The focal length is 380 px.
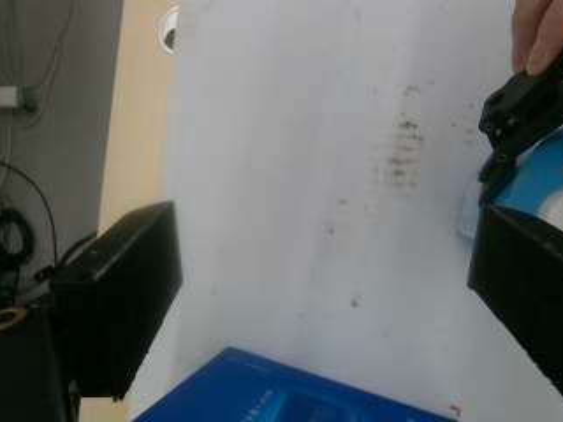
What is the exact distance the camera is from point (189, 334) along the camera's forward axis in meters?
0.440

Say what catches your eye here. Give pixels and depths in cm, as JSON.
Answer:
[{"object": "blue box", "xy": [292, 396], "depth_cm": 34.7}, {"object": "blue bottle", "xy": [533, 176], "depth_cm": 18.6}]

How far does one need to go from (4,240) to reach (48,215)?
21.7 cm

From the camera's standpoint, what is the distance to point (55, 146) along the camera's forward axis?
1.352 m

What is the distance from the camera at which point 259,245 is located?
40.7 centimetres

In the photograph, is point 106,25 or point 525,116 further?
point 106,25

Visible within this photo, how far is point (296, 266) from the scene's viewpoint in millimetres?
396

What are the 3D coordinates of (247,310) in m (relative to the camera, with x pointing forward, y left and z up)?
(0.416, 0.037, -0.108)

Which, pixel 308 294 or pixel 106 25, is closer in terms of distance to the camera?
pixel 308 294

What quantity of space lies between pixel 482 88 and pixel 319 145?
15.5 cm

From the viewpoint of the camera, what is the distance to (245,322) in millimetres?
417

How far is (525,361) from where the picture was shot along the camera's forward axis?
335mm

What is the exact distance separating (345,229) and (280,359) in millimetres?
157

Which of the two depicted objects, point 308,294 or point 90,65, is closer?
point 308,294

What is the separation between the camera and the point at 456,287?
35.0 centimetres

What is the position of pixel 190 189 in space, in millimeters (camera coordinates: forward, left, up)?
(429, 101, 24)

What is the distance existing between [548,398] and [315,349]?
211 millimetres

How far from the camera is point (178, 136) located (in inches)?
16.94
